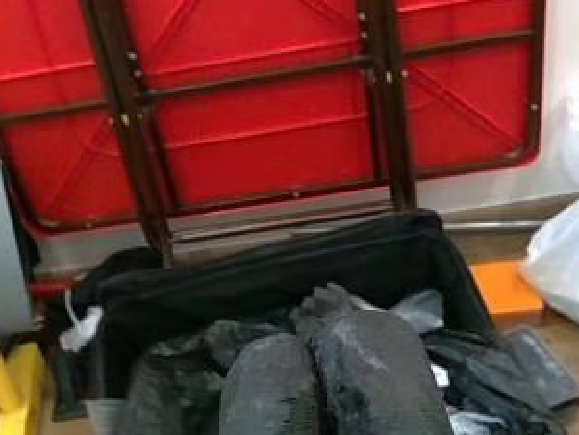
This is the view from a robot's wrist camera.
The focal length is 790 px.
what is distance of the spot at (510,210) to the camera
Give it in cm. 139.0 cm
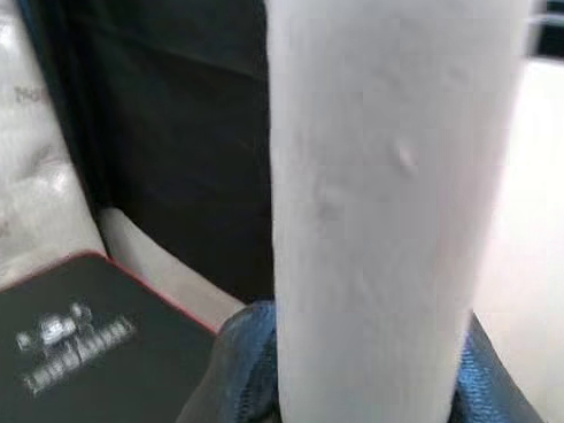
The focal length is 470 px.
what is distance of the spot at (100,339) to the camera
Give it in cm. 65.5 cm
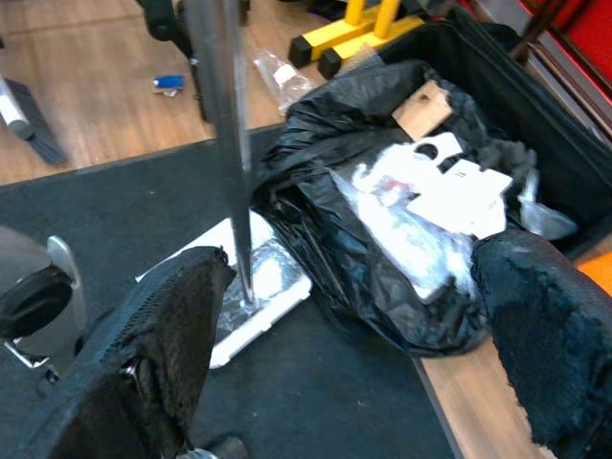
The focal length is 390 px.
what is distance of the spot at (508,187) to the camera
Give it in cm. 64.8 cm
